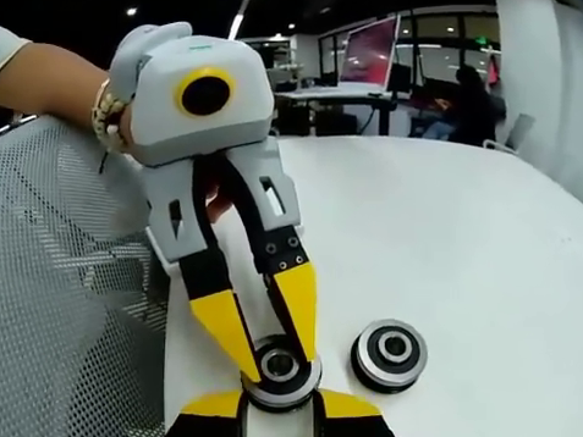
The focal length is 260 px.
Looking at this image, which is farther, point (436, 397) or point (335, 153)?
point (335, 153)

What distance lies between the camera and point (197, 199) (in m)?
0.133

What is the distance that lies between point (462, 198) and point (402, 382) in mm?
328

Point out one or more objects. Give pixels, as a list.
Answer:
- rubber ring (309, 379)

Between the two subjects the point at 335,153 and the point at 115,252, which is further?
the point at 335,153

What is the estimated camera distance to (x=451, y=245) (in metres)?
0.229

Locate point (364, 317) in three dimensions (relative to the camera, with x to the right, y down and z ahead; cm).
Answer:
(5.0, 6.6, 16.0)

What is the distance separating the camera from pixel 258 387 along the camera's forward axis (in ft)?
0.345

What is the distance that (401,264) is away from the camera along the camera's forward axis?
8.16 inches

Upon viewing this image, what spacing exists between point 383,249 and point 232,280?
0.443ft

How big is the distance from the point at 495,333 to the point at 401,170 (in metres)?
0.324

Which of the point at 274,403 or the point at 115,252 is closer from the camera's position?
the point at 274,403

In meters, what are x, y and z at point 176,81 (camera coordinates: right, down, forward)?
(-0.045, -0.059, 0.089)

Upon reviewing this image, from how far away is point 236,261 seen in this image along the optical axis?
21.4 cm

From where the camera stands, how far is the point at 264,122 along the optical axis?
0.122 metres

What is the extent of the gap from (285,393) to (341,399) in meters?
0.033

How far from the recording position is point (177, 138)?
0.105 metres

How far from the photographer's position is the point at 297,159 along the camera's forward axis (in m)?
0.448
